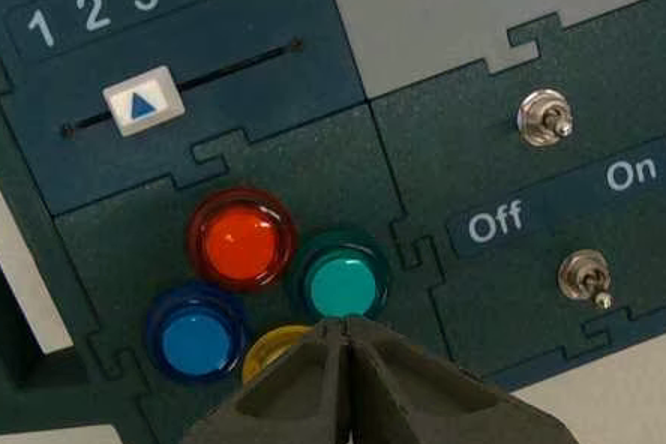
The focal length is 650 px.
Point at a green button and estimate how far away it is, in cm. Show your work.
Location: (341, 278)
Opposite edges: (308, 284), (378, 284)
Size in the image = 378 - 308 = 70 px
Physical size ≈ 2.1 cm
Depth = focal length × physical size / size in the image = 650 × 2.1 / 70 = 19.5 cm
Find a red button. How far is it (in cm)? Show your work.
Location: (239, 224)
Opposite edges: (188, 239), (294, 239)
Size in the image = 294 - 188 = 106 px
Physical size ≈ 3.1 cm
Depth = focal length × physical size / size in the image = 650 × 3.1 / 106 = 19.0 cm
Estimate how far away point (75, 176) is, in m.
0.188
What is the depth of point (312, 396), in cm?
9.6
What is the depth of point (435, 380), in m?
0.100
